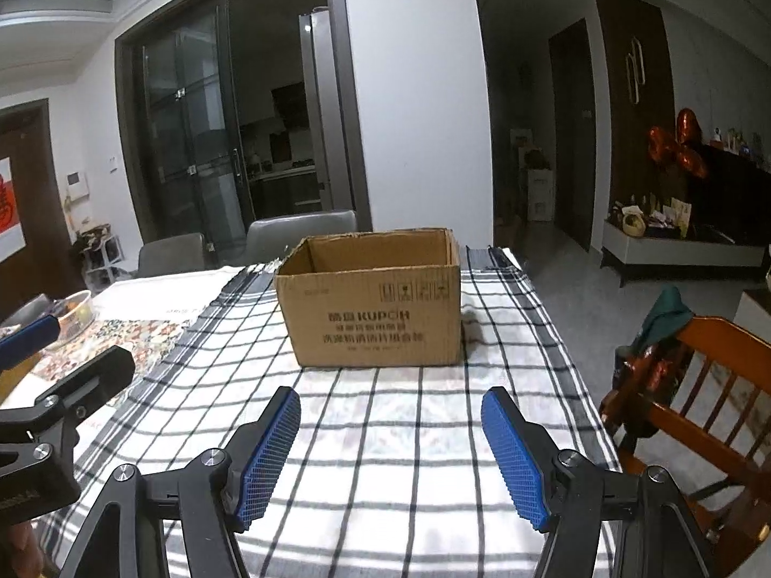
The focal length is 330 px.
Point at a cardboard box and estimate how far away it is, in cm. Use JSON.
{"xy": [378, 298], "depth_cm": 39.4}
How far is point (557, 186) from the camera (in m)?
3.095
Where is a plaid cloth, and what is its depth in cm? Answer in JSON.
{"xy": [390, 522], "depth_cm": 25.5}
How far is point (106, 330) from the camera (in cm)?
65.1
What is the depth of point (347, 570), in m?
0.213
